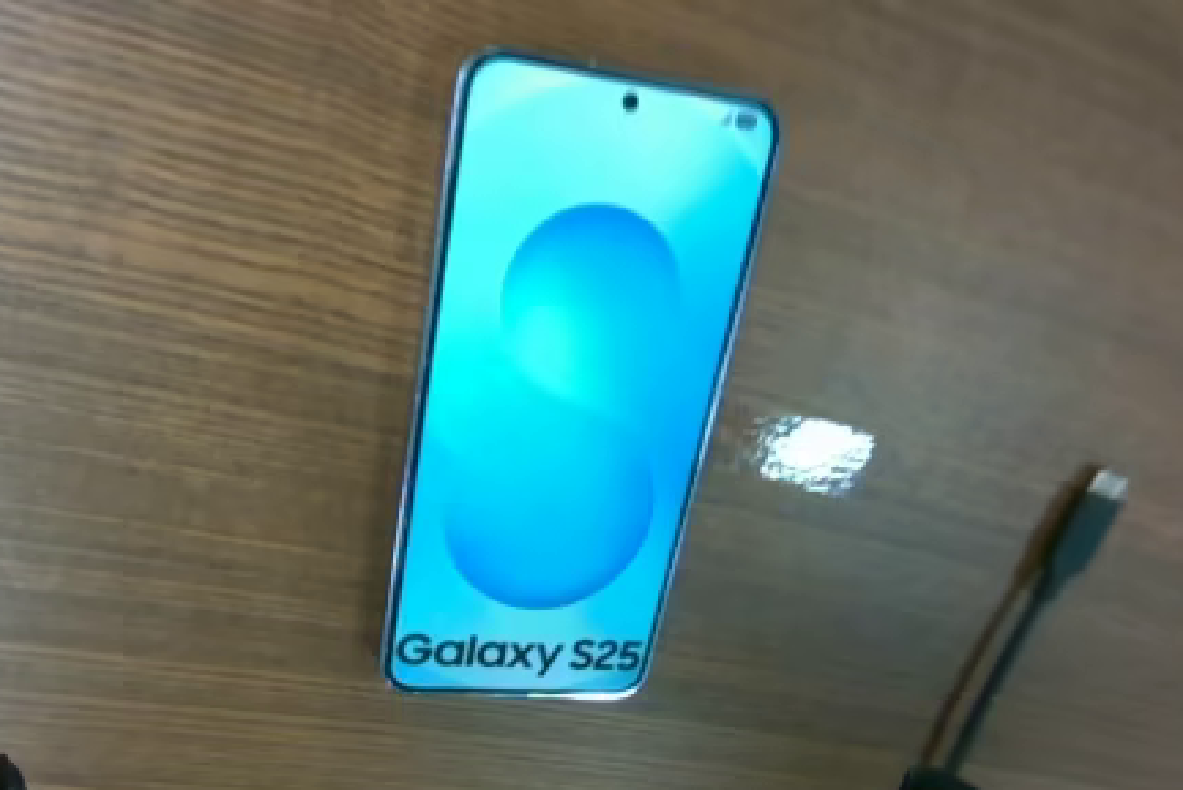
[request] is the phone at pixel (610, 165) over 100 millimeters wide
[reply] No
